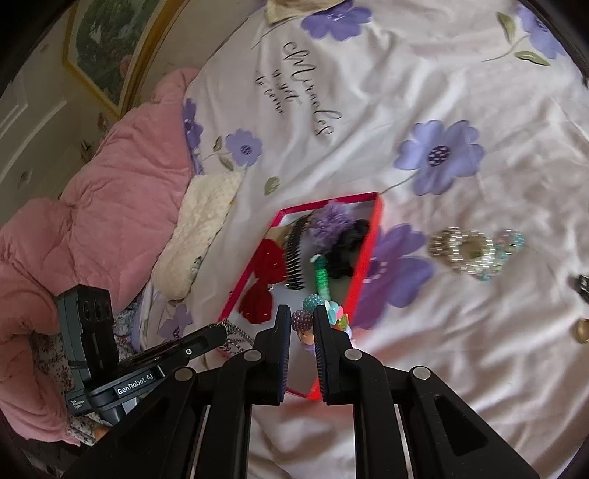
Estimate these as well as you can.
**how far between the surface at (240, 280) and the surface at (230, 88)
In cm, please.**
51.3

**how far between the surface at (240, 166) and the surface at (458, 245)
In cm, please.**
69.0

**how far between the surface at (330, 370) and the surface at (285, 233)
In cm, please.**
31.1

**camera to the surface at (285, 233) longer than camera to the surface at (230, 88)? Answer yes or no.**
no

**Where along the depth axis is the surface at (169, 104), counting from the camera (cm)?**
57.4

